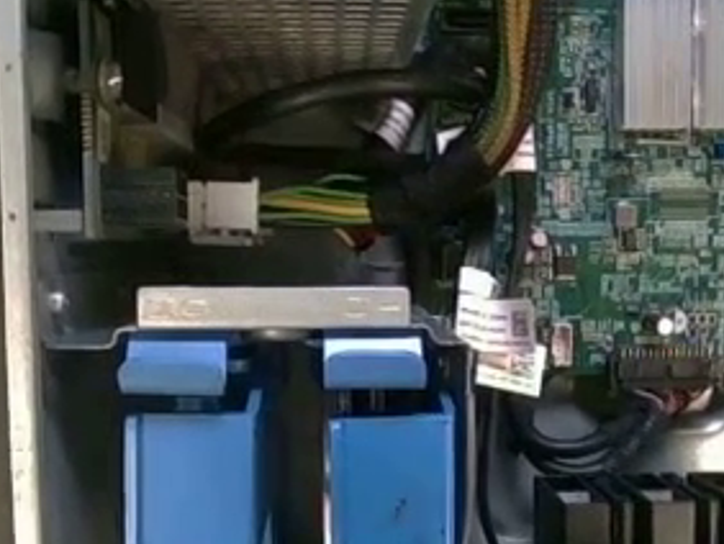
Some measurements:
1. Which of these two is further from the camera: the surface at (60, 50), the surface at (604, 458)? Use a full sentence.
Between the surface at (60, 50) and the surface at (604, 458), the object deeper in the scene is the surface at (604, 458).
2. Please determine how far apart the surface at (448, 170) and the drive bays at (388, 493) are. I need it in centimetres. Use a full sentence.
As the crow flies, the surface at (448, 170) to the drive bays at (388, 493) is 9.2 centimeters.
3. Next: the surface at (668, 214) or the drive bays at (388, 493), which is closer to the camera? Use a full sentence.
Looking at the surface at (668, 214) and the drive bays at (388, 493), the camera sits closer to the drive bays at (388, 493).
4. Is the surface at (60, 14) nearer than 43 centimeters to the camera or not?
Yes
